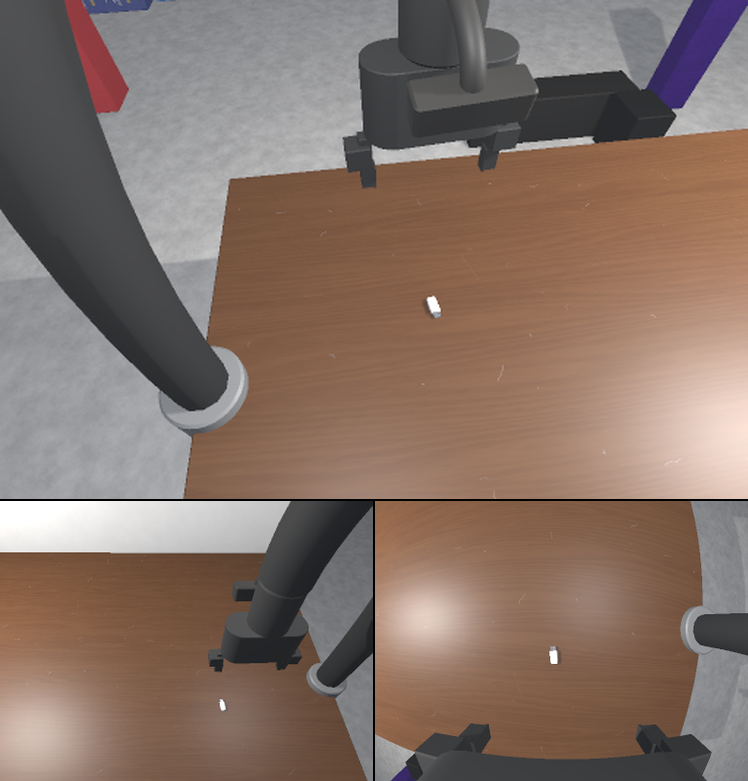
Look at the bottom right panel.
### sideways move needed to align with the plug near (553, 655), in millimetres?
16 to the left

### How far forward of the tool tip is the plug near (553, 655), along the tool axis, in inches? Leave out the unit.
7.8

